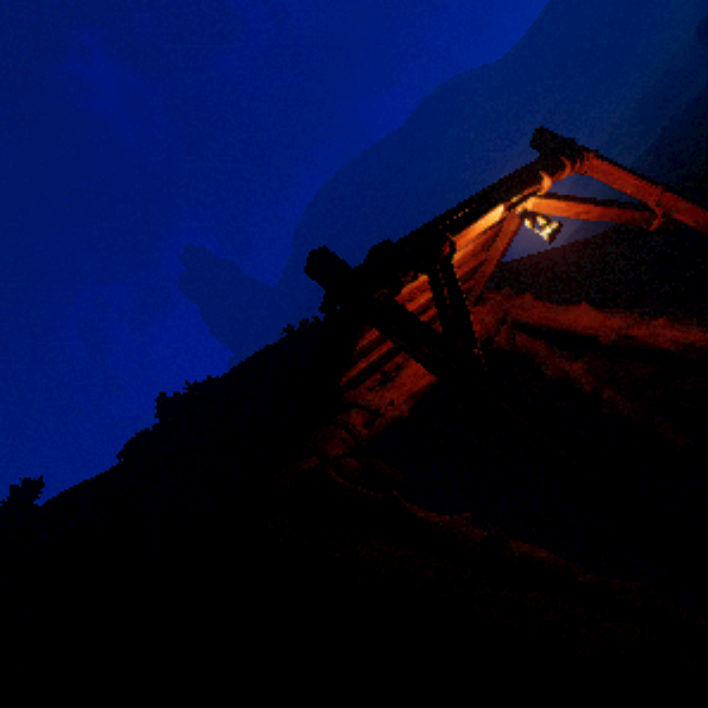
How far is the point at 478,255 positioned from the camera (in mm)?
10193

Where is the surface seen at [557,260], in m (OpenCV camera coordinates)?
(3.49, -1.69, 14.10)

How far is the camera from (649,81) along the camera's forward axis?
212 ft

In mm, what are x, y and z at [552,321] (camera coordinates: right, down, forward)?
(2572, -453, 10660)

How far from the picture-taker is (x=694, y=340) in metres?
9.82

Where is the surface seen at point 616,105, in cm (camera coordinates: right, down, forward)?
(2628, -2557, 8225)

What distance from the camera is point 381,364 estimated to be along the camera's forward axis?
907 centimetres

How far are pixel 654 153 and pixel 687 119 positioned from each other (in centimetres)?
214

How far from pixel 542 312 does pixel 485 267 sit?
103 centimetres

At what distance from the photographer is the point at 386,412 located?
28.3 ft

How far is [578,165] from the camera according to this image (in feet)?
31.1

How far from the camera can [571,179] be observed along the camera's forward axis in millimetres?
81210

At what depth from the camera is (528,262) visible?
14330 mm

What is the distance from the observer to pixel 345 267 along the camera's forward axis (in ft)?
21.0
